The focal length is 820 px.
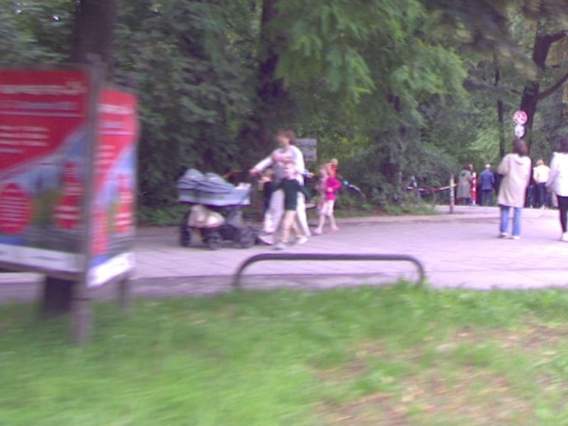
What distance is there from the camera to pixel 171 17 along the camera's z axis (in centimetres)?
1243

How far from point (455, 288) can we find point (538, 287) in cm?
119

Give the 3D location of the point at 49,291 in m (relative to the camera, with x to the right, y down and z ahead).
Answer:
(-1.52, 0.48, 5.52)

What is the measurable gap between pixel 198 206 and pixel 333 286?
4.24m

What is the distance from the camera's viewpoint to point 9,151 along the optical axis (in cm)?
543

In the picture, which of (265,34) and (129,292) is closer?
(129,292)

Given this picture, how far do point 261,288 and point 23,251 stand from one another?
228 centimetres

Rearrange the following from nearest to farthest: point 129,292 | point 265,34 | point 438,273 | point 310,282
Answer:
point 129,292, point 310,282, point 438,273, point 265,34

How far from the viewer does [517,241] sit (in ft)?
42.2

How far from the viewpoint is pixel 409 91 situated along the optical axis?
15.1 metres

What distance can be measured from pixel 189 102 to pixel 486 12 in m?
7.02

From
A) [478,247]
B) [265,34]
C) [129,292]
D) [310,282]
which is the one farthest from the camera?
[265,34]

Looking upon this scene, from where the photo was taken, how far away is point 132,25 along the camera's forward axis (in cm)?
1273

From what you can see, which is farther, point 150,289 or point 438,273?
point 438,273

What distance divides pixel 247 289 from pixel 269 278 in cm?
150

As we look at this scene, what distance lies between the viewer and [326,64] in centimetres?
1298

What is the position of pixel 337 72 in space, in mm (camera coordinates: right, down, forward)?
(843, -2099, 12551)

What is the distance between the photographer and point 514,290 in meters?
7.46

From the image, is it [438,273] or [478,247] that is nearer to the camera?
[438,273]

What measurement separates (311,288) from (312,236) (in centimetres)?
537

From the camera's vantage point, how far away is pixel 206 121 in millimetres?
14548

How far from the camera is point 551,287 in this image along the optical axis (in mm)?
7932

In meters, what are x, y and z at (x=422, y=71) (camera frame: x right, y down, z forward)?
(2.20, -2.15, 12.69)
